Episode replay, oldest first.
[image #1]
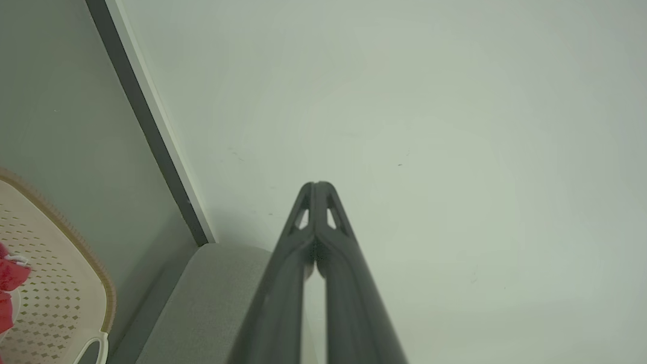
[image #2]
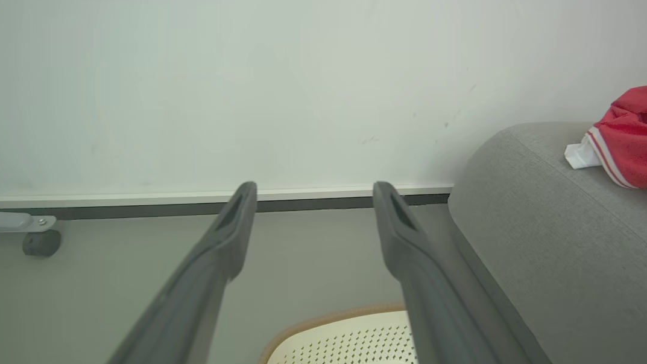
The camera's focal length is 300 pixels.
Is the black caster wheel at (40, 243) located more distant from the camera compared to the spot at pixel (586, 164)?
yes
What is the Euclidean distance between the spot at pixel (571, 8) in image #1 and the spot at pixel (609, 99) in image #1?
0.205m
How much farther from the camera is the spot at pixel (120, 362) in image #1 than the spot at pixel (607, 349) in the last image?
0.170m
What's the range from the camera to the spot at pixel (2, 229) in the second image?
0.499m
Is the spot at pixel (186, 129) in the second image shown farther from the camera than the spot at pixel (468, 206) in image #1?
no
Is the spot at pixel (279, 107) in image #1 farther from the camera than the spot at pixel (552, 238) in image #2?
yes
